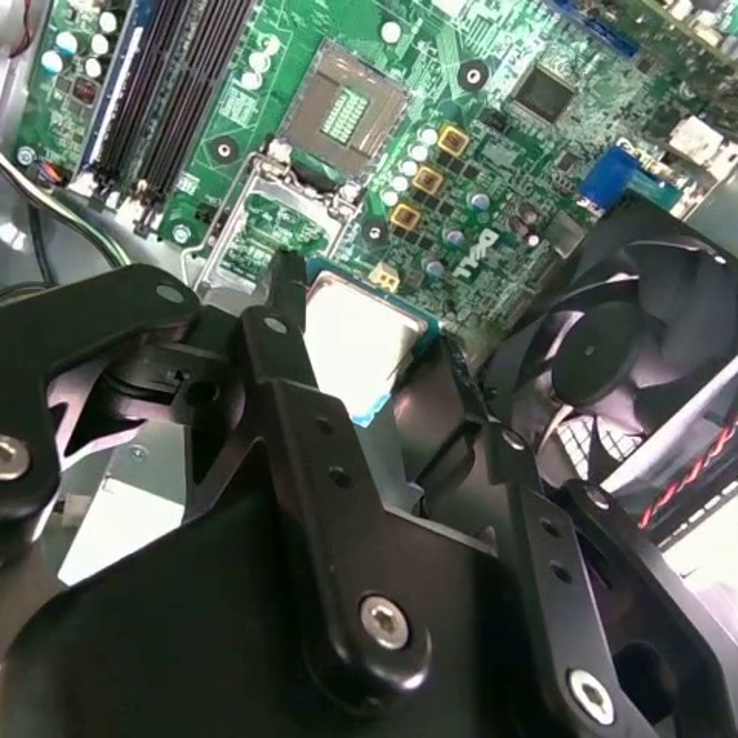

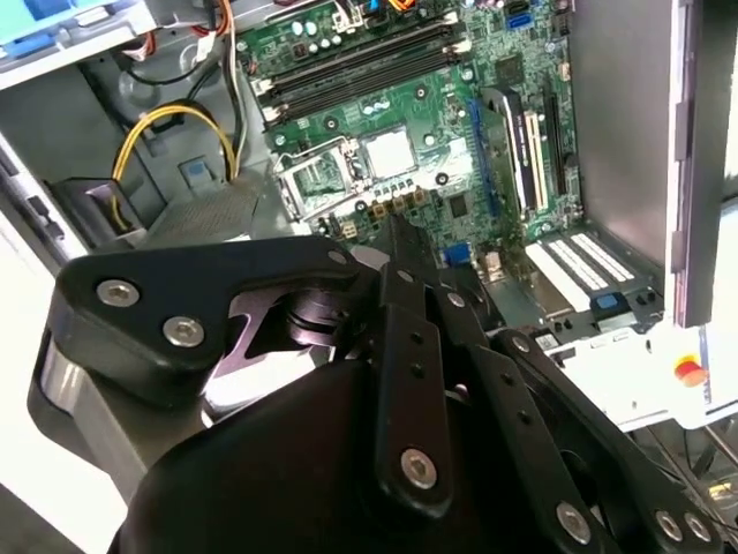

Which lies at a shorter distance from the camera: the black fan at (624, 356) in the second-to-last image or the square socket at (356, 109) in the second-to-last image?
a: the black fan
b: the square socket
a: the black fan
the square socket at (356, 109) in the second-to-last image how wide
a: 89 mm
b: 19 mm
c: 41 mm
c: 41 mm
